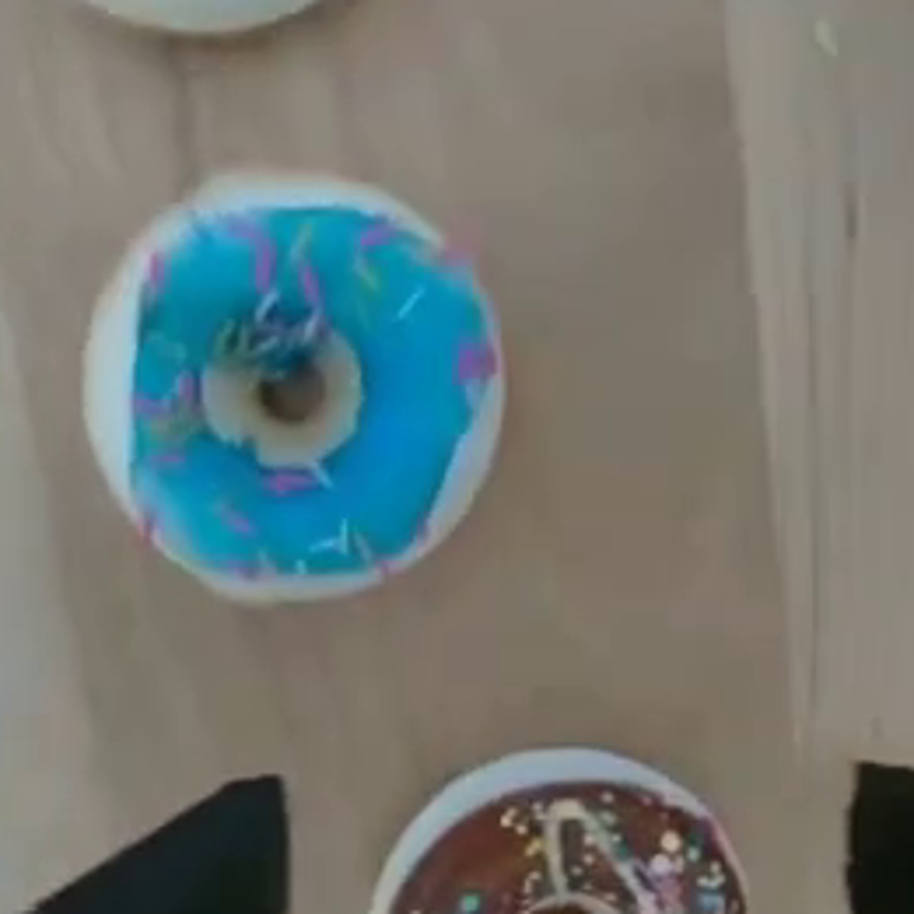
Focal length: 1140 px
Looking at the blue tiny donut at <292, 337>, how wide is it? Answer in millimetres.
49 mm
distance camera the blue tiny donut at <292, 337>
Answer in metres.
0.130 m
